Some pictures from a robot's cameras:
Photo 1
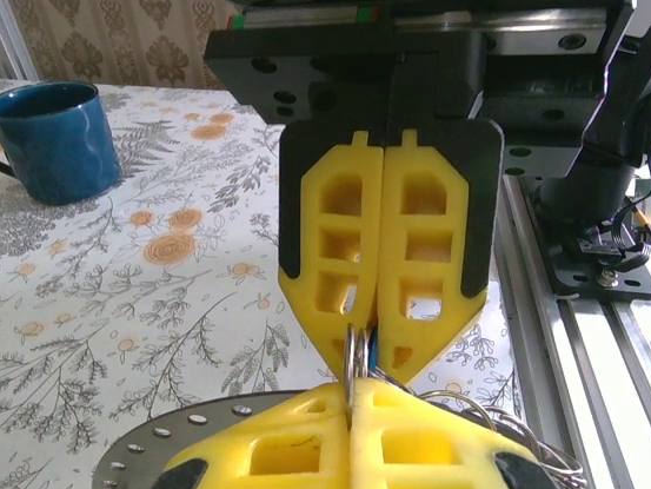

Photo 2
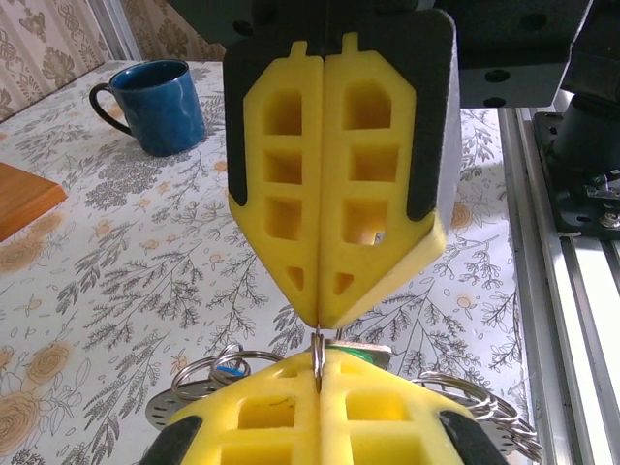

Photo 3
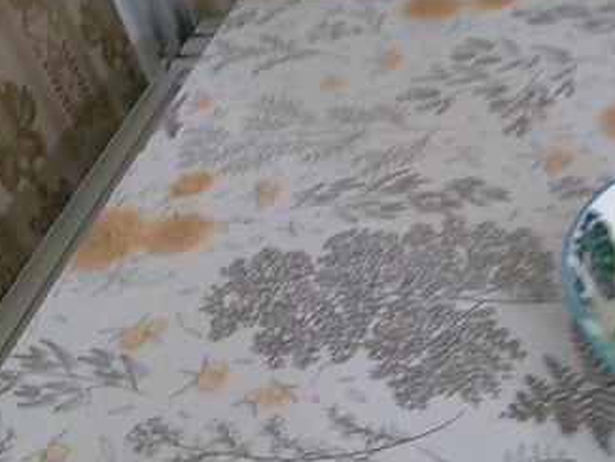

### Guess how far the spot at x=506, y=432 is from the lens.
25.6 cm

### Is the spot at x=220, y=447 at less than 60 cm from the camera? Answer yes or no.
yes

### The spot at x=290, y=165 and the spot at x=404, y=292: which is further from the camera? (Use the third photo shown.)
the spot at x=290, y=165

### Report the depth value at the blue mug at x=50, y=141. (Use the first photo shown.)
37.8 cm

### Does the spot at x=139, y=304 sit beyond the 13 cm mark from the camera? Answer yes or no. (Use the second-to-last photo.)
yes

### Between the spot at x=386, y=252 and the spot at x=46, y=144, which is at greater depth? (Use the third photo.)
the spot at x=46, y=144

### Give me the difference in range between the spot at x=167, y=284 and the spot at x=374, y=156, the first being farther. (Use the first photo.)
22.8 cm

